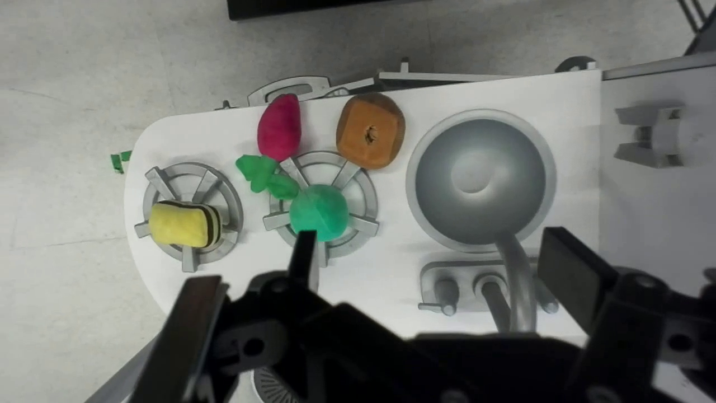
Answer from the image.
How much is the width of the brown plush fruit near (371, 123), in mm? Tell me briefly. I'd estimate 71 mm.
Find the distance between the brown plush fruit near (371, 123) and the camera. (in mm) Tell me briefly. It's roughly 423 mm from the lens.
